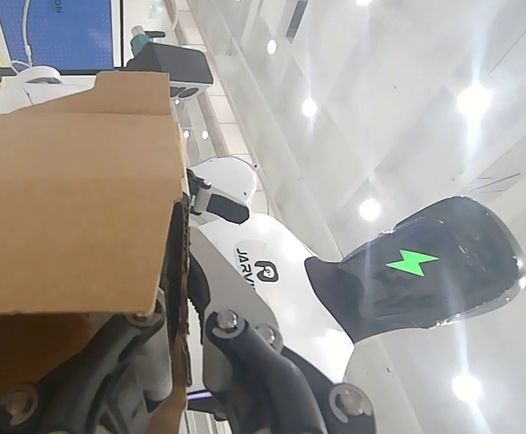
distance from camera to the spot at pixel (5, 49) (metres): 2.67
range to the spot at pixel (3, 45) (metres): 2.64
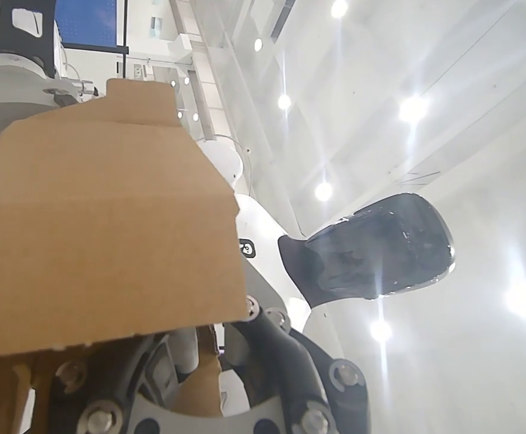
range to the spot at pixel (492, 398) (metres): 3.24
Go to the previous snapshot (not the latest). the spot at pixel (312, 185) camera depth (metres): 5.40
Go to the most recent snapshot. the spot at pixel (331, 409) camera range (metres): 0.07
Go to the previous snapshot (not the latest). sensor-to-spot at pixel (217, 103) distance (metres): 6.49
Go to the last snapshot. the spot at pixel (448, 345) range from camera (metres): 3.59
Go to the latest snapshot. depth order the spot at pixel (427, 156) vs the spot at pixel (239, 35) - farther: spot at pixel (239, 35)
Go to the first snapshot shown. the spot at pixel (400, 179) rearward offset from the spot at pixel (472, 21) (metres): 0.68
